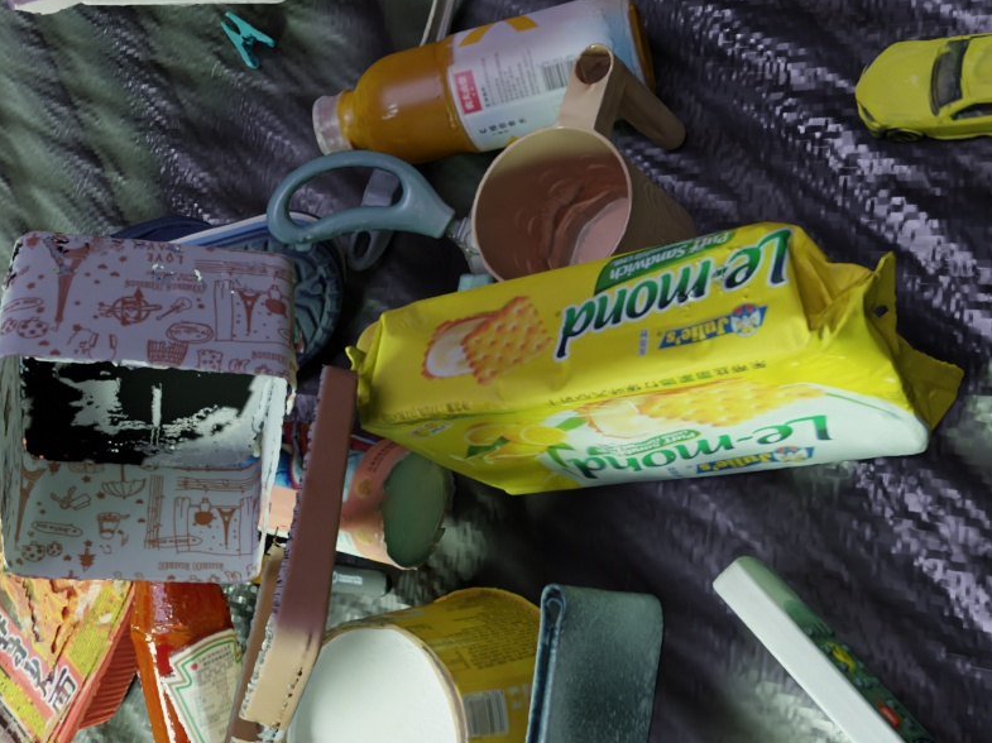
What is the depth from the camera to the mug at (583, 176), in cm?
58.5
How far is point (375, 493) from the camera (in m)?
0.649
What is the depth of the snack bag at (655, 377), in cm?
52.4
